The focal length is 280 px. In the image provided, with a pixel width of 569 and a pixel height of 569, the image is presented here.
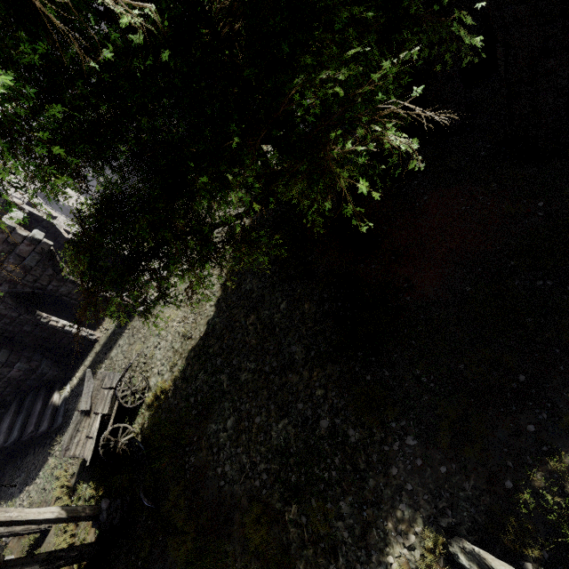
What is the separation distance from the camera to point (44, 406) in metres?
13.9

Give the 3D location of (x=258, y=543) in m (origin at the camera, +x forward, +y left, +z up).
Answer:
(6.43, 0.59, -5.86)

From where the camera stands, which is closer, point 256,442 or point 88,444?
point 256,442

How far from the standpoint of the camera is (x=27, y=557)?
747cm

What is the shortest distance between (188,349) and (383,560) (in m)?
8.46

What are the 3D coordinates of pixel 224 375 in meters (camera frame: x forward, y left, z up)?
(9.51, 2.01, -3.05)

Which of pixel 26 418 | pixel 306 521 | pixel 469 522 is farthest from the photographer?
pixel 26 418

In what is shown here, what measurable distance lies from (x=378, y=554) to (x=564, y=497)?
3.23 meters

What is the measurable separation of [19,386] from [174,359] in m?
9.48

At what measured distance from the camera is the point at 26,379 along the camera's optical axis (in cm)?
1387

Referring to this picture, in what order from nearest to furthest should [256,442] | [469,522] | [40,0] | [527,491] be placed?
[40,0]
[527,491]
[469,522]
[256,442]

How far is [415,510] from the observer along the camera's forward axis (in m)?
5.30

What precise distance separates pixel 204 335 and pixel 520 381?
946cm

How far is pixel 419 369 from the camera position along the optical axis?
21.1 feet

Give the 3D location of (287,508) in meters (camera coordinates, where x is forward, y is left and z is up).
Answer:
(6.53, -0.07, -5.15)

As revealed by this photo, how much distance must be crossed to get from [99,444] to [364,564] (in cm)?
889

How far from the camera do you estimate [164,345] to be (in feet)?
39.4

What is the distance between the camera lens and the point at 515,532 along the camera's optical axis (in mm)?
4520

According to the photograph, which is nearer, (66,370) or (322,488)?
(322,488)

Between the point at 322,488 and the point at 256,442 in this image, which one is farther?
the point at 256,442

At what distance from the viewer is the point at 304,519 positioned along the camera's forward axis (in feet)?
20.3

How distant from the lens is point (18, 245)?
35.8 feet

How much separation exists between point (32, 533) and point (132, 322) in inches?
323
